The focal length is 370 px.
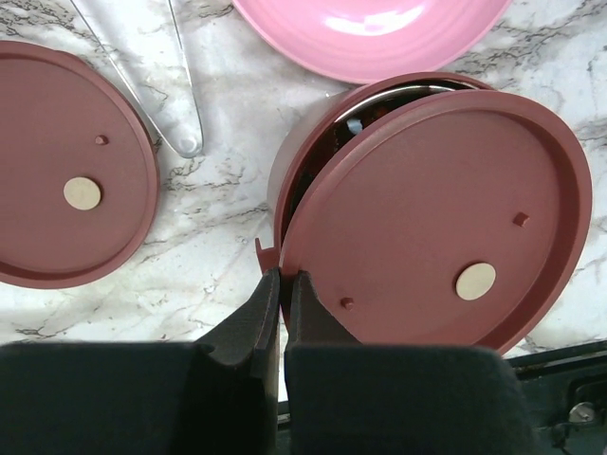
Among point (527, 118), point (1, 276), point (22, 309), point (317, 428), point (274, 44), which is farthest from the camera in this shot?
point (22, 309)

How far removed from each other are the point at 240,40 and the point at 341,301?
0.172 metres

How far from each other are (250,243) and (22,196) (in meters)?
0.146

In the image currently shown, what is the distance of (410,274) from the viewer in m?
0.168

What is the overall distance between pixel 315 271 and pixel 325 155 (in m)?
0.048

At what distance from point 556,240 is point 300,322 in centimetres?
15.1

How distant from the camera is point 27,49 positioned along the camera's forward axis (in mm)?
202

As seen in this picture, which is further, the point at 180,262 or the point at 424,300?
the point at 180,262

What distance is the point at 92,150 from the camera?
226 mm

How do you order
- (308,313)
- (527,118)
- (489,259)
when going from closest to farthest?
(308,313) → (527,118) → (489,259)

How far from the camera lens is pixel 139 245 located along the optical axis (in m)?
0.237

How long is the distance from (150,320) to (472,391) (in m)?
0.281

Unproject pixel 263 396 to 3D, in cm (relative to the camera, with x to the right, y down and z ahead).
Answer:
(-0.8, 3.2, 7.1)

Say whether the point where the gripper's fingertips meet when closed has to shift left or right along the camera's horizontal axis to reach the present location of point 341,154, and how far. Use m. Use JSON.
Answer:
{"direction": "right", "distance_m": 0.019}

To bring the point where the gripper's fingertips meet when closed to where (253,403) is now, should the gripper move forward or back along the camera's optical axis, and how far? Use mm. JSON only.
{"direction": "back", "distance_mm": 89}

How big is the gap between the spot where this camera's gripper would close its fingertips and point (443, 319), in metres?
0.087

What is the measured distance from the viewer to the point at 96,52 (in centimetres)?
21.8

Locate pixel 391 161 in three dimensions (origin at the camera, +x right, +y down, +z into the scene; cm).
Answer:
(3.2, -2.7, 14.1)

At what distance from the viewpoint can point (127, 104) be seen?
214 millimetres

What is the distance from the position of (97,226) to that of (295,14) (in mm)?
182

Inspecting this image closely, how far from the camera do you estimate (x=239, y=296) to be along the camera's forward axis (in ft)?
0.922

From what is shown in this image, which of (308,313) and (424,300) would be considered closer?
(308,313)

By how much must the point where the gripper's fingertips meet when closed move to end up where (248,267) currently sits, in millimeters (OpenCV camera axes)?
(-37, 8, 126)

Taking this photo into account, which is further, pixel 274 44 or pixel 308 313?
pixel 274 44

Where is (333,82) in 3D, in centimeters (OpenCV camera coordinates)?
(1.8, -9.9, 24.5)

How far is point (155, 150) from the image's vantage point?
240 millimetres

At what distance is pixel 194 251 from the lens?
0.868 feet
